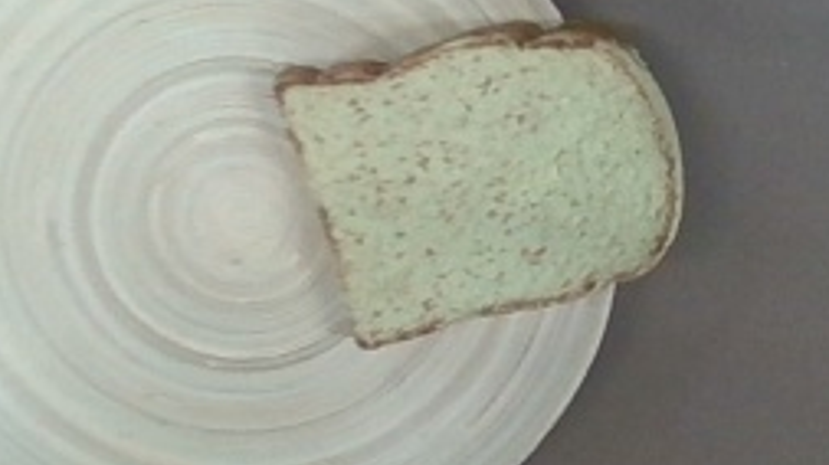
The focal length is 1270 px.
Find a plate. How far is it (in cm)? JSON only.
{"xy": [73, 243], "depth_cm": 51.1}
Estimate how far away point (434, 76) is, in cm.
47.9
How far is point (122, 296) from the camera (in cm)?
52.2
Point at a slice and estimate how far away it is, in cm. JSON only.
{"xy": [496, 171], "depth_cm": 48.9}
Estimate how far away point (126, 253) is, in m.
0.518
